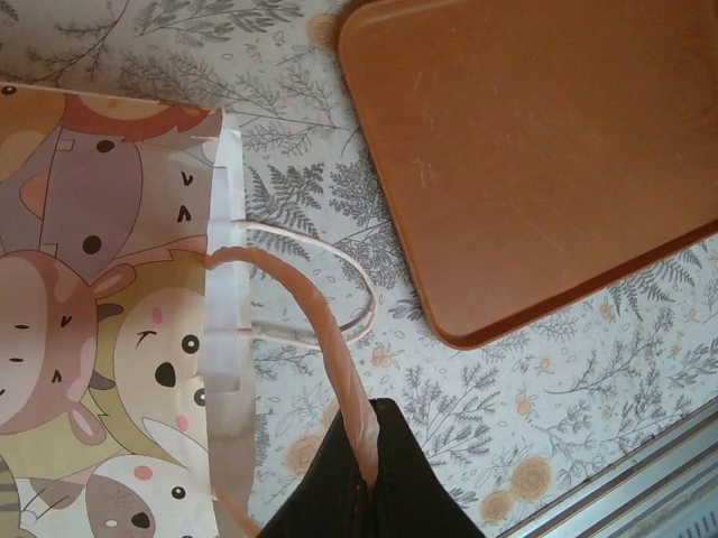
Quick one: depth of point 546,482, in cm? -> Point 546,482 sits about 38.6 cm away.
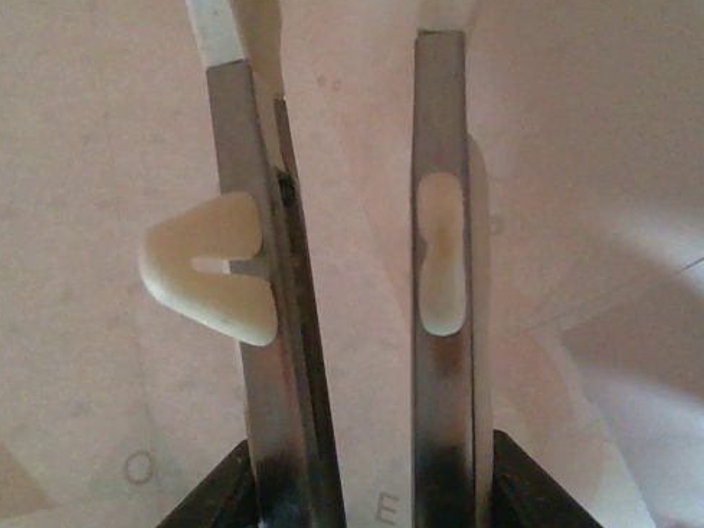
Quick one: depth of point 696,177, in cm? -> Point 696,177 sits about 10.4 cm away.
